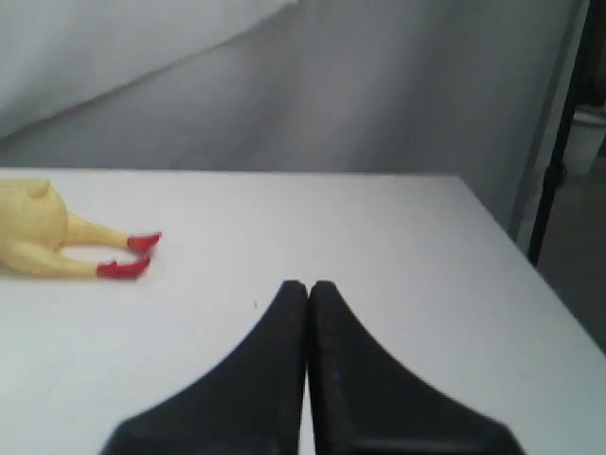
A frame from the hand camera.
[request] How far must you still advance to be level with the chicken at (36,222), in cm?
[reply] About 31.9 centimetres
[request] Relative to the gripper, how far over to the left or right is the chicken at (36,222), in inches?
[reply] 9.9 inches to the left
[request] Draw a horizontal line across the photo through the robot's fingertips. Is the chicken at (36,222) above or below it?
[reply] Above
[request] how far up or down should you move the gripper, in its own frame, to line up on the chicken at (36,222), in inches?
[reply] 3.8 inches down
